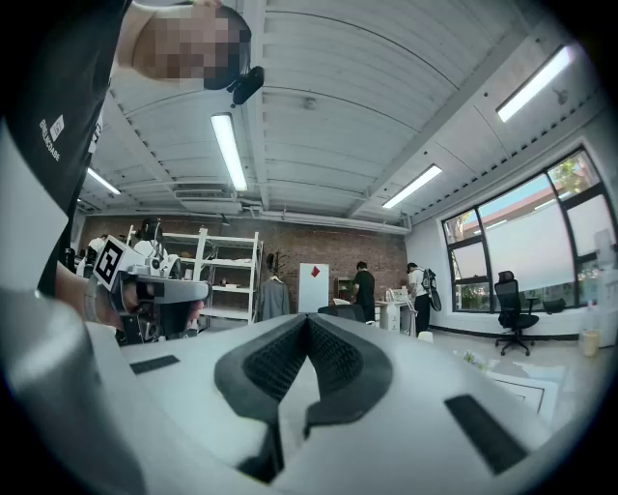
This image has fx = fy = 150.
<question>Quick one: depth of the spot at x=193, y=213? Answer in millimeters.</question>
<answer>2782 mm</answer>
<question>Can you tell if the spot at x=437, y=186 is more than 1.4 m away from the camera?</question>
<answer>yes</answer>
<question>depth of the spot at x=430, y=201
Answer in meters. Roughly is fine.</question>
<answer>2.69 m</answer>
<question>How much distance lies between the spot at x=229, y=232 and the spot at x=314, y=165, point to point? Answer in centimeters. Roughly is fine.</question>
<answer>228 cm</answer>
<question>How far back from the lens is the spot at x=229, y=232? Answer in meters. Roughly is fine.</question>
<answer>2.99 m</answer>
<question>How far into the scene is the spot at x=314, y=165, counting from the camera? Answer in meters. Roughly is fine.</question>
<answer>2.06 m</answer>
